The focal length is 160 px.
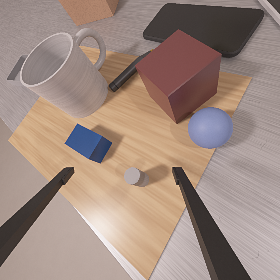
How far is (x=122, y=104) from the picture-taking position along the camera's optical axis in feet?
0.747

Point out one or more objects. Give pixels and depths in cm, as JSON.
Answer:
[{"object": "mug", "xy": [72, 78], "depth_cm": 18.8}, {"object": "block", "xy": [88, 143], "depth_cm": 19.2}, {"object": "cap", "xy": [136, 177], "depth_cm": 14.9}, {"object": "marker", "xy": [127, 73], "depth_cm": 23.0}, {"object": "phone", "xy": [207, 25], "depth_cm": 21.5}, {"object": "ball", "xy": [210, 128], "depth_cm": 13.4}]

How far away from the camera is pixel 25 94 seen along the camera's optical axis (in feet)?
1.102

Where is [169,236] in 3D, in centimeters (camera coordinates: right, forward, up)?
(2.8, 15.0, -9.2)

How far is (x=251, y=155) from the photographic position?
151 millimetres

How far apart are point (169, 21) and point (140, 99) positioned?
138mm

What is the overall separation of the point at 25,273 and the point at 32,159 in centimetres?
121.6

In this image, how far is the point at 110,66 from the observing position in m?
0.267

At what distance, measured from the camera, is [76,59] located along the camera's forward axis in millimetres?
186

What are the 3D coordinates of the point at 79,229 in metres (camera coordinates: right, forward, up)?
(-0.372, 0.961, -0.546)

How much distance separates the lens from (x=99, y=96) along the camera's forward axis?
9.09 inches

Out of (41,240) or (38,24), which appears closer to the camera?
(38,24)

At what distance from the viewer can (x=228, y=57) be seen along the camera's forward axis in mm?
194

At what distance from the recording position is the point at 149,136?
19.4 centimetres

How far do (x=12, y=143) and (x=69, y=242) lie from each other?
928mm

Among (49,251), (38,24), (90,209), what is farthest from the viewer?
(49,251)

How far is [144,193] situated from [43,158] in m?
0.176

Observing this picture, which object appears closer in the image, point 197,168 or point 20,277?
point 197,168
